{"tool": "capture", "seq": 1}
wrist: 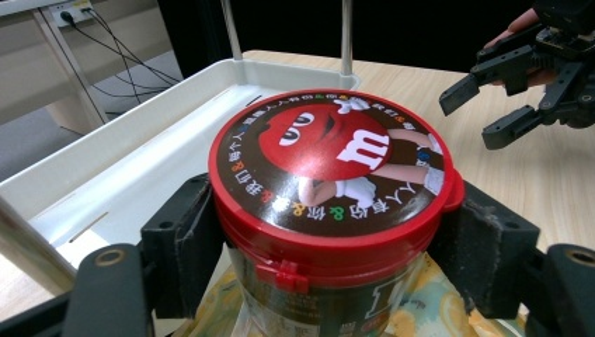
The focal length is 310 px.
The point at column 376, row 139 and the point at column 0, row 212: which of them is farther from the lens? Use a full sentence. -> Between the point at column 376, row 139 and the point at column 0, row 212, the more distant from the lens is the point at column 0, row 212.
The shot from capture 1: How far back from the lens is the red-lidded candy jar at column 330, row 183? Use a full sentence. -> The depth of the red-lidded candy jar at column 330, row 183 is 72 millimeters.
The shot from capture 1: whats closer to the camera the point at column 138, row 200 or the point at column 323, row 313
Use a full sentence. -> Between the point at column 138, row 200 and the point at column 323, row 313, the one more in the foreground is the point at column 323, row 313.
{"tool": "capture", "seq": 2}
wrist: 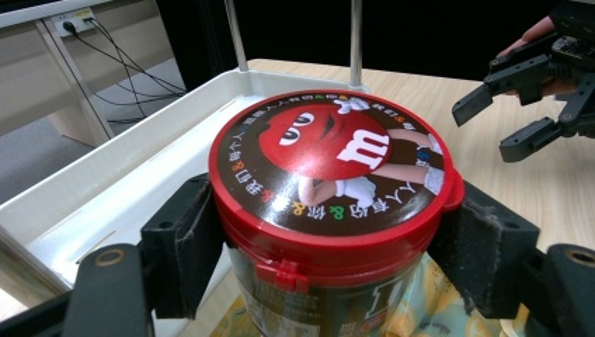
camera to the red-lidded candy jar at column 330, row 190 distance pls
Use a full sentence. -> The depth of the red-lidded candy jar at column 330, row 190 is 70 millimeters.
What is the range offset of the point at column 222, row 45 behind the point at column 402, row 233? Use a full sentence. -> Compared with the point at column 402, row 233, the point at column 222, row 45 is farther from the lens by 1284 millimeters.
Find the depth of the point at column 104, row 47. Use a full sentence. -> The camera is separated from the point at column 104, row 47 by 1443 millimeters.
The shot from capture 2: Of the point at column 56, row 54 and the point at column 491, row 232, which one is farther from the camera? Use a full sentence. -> Measured from the camera, the farther of the point at column 491, row 232 and the point at column 56, row 54 is the point at column 56, row 54.
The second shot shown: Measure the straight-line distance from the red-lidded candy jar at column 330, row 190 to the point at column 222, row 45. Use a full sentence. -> In the real scene, the red-lidded candy jar at column 330, row 190 and the point at column 222, row 45 are separated by 1432 millimeters, point to point.
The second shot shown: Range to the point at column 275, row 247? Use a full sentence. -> The point at column 275, row 247 is at a depth of 65 millimeters.
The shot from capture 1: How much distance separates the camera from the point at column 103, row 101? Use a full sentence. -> The camera is separated from the point at column 103, row 101 by 1973 millimeters.
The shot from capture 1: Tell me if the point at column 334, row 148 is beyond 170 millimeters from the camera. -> no
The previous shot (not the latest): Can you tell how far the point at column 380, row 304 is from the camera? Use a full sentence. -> The picture puts the point at column 380, row 304 at a depth of 78 millimeters.
